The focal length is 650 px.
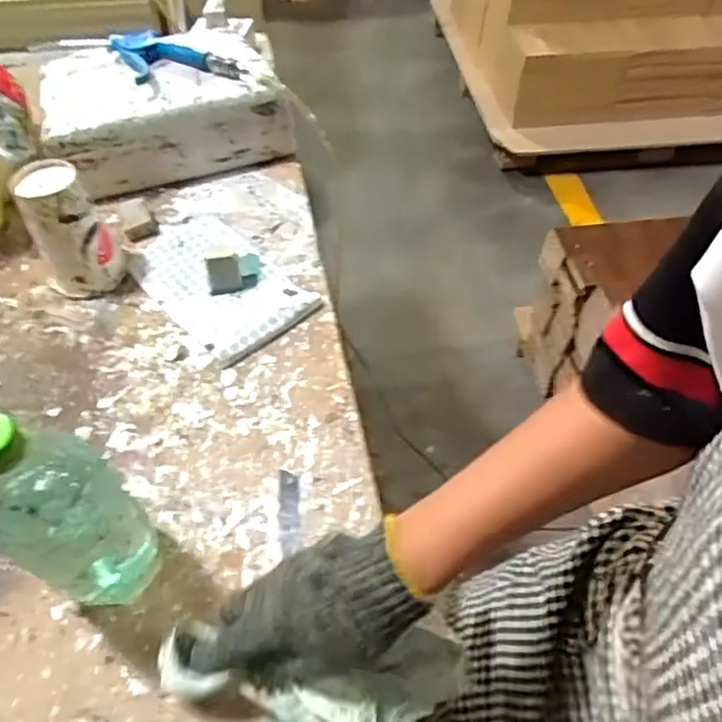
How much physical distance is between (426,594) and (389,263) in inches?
66.23

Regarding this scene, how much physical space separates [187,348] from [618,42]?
7.193 ft

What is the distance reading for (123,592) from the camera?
48.3cm

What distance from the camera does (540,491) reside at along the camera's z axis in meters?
0.386

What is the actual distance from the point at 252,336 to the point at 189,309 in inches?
3.79

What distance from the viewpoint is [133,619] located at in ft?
1.630

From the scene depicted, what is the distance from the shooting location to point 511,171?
2.432 meters

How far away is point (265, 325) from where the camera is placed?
0.658 meters

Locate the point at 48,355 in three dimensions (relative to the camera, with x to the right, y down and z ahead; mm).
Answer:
(-326, -6, 676)

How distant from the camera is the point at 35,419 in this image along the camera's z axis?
620 millimetres

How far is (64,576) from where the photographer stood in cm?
44.3

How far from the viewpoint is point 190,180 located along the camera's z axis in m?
0.856

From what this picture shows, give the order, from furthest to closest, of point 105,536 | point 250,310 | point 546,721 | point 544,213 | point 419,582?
point 544,213
point 250,310
point 546,721
point 105,536
point 419,582

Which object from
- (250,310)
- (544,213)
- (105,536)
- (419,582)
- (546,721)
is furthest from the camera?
(544,213)

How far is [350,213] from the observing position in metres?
2.066

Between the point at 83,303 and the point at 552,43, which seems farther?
the point at 552,43

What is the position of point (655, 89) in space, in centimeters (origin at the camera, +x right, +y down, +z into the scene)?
(104.4, -96.4, 229.6)

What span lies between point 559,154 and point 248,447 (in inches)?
84.70

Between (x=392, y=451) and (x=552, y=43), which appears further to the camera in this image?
(x=552, y=43)

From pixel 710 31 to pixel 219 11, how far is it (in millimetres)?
1975

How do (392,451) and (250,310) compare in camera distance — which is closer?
(250,310)

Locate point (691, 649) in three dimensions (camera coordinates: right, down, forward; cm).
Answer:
(13.9, 12.2, 27.3)

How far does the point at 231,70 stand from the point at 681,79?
2056 mm
